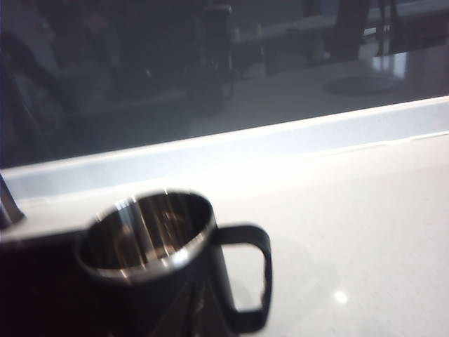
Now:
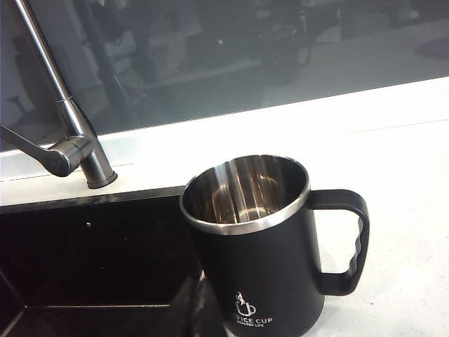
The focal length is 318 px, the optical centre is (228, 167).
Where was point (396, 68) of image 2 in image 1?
[305, 105]
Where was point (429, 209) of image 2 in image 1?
[336, 235]
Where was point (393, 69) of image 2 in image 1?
[303, 105]
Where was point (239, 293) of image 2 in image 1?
out of view
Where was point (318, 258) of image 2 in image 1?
[230, 297]
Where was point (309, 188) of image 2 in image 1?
[213, 224]
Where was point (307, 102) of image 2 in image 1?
[229, 135]
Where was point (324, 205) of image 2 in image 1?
[229, 241]
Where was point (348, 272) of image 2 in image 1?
[259, 306]
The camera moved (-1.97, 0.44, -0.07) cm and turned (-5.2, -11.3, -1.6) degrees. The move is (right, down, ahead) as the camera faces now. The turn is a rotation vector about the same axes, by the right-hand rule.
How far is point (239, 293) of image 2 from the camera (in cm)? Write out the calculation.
Same point in image 1: out of view, so can't triangulate
Depth ≈ 19.4 cm
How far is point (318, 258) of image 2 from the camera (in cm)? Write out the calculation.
Same point in image 1: (230, 297)
Lens distortion: small
Corrected for the turn = (230, 297) rotated by (5.2, 11.3, 1.6) degrees = (289, 267)
Shift in x = 289 - 318 = -29 px
Pixels from centre = 289 - 228 = 61 px
Depth = (focal length × move right - pixels from centre × move ahead) / shift = (318 × (-1.97) - 61 × (-0.07)) / (-29) = (-626.46 - (-4.27)) / (-29) = -622.19 / (-29) = 21.5 cm
